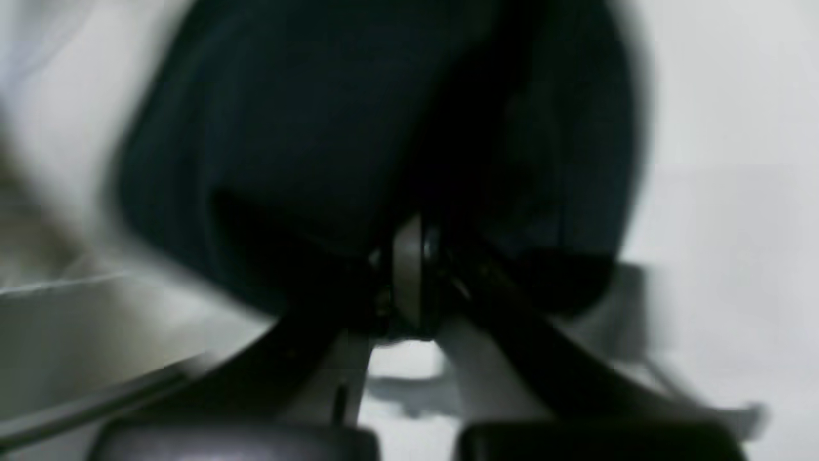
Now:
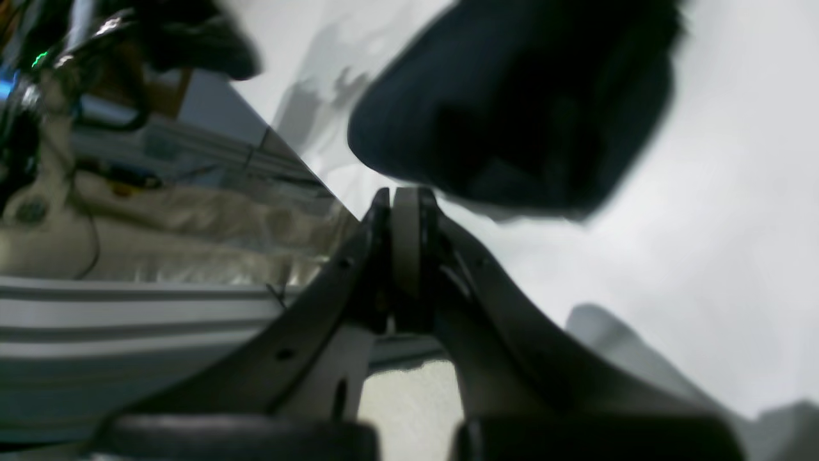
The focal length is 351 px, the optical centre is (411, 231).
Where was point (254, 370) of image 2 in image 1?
on the gripper
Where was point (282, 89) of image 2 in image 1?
out of view
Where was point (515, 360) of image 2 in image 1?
on the gripper
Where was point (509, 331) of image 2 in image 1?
on the gripper
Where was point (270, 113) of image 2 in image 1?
out of view
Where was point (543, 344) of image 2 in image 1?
on the gripper
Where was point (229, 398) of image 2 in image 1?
on the gripper
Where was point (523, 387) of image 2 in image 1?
on the gripper
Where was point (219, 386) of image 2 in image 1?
on the gripper
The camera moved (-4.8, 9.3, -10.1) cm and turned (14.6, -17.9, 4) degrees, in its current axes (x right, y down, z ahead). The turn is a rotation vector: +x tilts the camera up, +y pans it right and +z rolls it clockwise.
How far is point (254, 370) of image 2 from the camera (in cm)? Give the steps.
Same point in image 1: it moves with the camera, so can't triangulate
Estimated depth ≈ 5.4 cm
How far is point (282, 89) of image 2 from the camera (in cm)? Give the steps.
Same point in image 1: out of view, so can't triangulate
Estimated depth ≈ 54.0 cm
